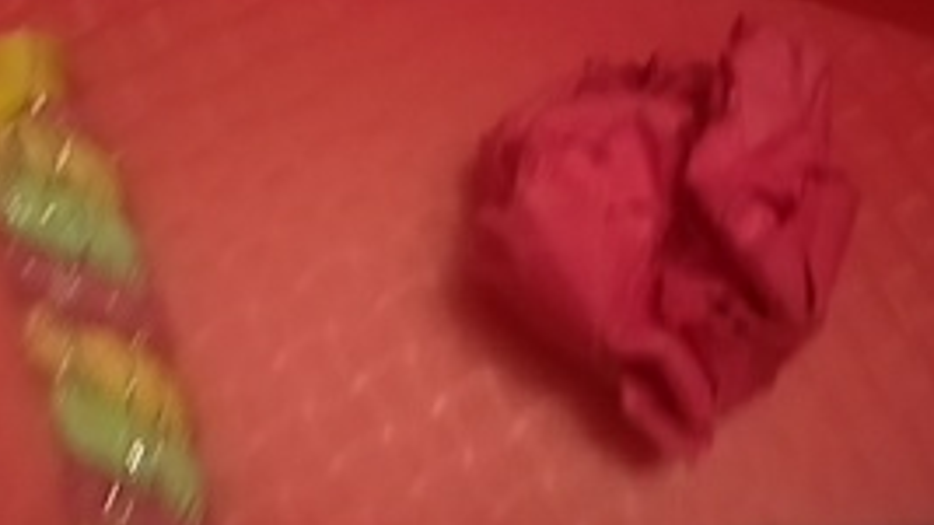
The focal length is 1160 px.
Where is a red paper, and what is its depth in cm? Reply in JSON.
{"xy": [673, 232], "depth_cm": 14.4}
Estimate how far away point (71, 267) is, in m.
0.156
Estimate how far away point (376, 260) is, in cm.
17.2
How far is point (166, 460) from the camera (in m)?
0.151
